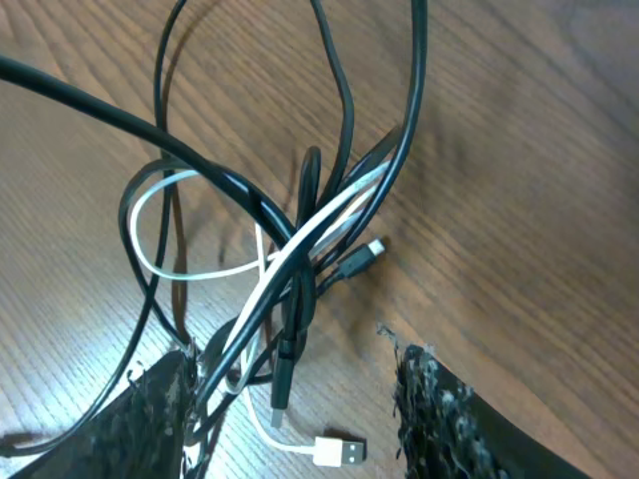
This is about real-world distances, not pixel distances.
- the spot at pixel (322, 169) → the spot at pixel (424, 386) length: 20.4 cm
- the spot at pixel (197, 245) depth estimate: 26.7 cm
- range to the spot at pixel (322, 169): 26.9 cm
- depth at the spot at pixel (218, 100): 28.3 cm
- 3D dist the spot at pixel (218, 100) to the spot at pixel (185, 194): 6.7 cm
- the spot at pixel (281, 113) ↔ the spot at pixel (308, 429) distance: 19.2 cm
